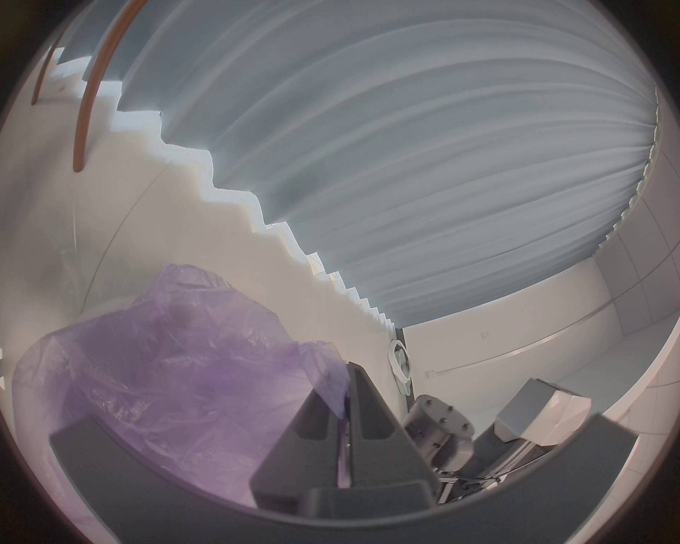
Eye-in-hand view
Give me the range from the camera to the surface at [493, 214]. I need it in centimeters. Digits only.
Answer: 60.5
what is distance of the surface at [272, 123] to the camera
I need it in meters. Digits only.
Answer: 0.342
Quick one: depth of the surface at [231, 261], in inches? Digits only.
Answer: 20.1
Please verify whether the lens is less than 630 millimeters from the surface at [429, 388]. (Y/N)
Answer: N
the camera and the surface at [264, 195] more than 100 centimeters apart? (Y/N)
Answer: N
